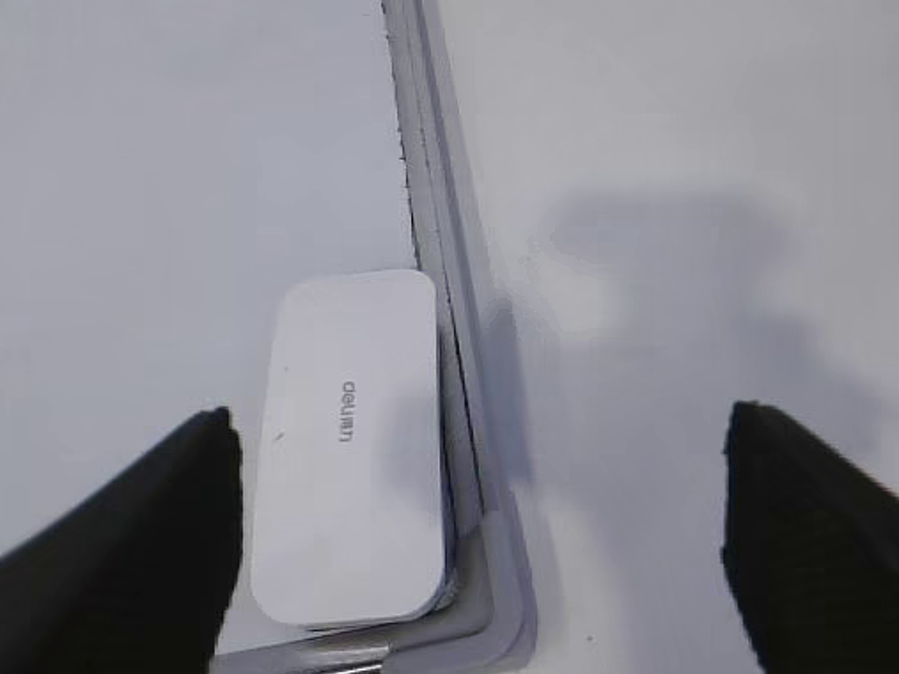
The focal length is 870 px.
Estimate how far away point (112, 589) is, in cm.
8.2
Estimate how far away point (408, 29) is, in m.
0.464
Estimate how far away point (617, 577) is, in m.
0.293
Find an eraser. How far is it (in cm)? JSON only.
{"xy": [355, 446], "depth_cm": 29.0}
